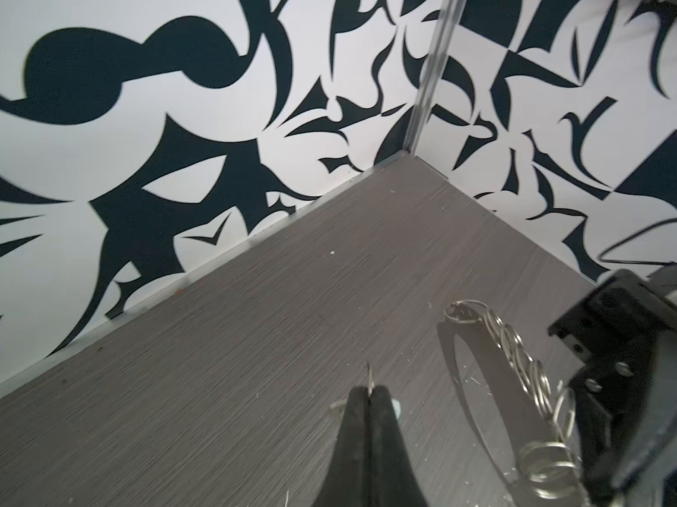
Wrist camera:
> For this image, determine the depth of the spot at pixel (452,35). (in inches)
24.7
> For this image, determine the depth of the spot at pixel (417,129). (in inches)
31.5
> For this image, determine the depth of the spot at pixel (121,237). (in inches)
17.1
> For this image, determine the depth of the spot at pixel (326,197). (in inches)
27.5
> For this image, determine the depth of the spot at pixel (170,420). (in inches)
16.2
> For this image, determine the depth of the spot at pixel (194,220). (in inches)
19.6
